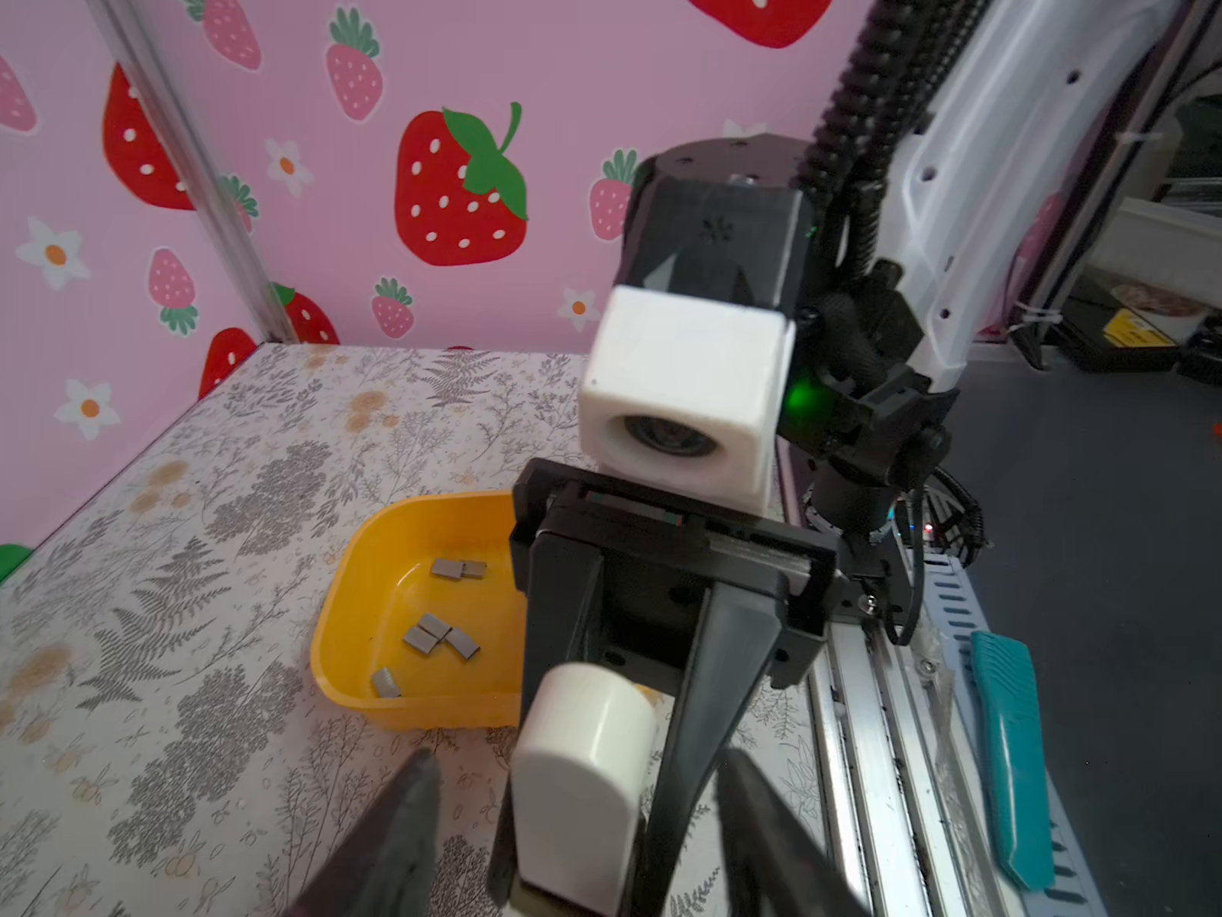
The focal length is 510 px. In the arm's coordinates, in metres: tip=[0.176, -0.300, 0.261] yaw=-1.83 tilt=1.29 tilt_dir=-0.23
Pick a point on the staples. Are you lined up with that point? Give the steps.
Staples: pixel (434, 634)
Where the gripper would land if lowered straight down: (576, 777)
Gap right in the image ≈ -0.138 m
Gap up in the image ≈ 0.184 m
Image right, in the arm's axes = (cos(yaw), sin(yaw)) = (cos(-1.83), sin(-1.83)) = (-0.256, -0.967)
Image up, in the arm's axes = (-sin(yaw), cos(yaw)) = (0.967, -0.256)
Move = gap right × image right + gap up × image up = -0.138 × (-0.256, -0.967) + 0.184 × (0.967, -0.256) = (0.213, 0.086) m
Target = tip + move = (0.176, -0.300) + (0.213, 0.086) = (0.389, -0.214) m
Distance to move = √(0.213² + 0.086²) = 0.230 m
Lined up (within 0.02 m)? 0.230 ≥ 0.02, so no
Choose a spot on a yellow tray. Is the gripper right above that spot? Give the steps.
Yellow tray: pixel (340, 634)
Where the gripper would land if lowered straight down: (576, 777)
Gap right in the image ≈ -0.189 m
Gap up in the image ≈ 0.164 m
Image right, in the arm's axes = (cos(yaw), sin(yaw)) = (cos(-1.83), sin(-1.83)) = (-0.256, -0.967)
Image up, in the arm's axes = (-sin(yaw), cos(yaw)) = (0.967, -0.256)
Move = gap right × image right + gap up × image up = -0.189 × (-0.256, -0.967) + 0.164 × (0.967, -0.256) = (0.207, 0.141) m
Target = tip + move = (0.176, -0.300) + (0.207, 0.141) = (0.383, -0.159) m
Distance to move = √(0.207² + 0.141²) = 0.250 m
Lined up (within 0.02 m)? 0.250 ≥ 0.02, so no
